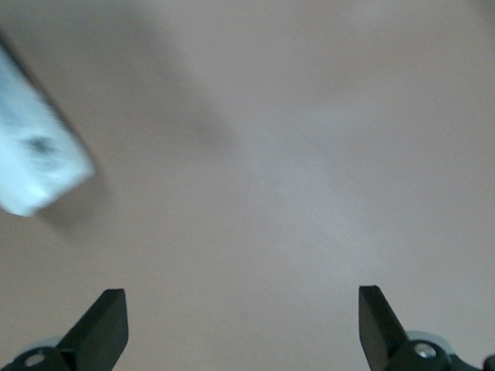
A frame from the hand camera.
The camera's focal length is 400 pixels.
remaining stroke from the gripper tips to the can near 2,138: 140 millimetres
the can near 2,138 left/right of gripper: Left
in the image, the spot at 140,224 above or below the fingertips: Above
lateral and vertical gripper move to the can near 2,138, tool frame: 189 millimetres to the left, then 53 millimetres up
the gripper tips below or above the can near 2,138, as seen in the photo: Below
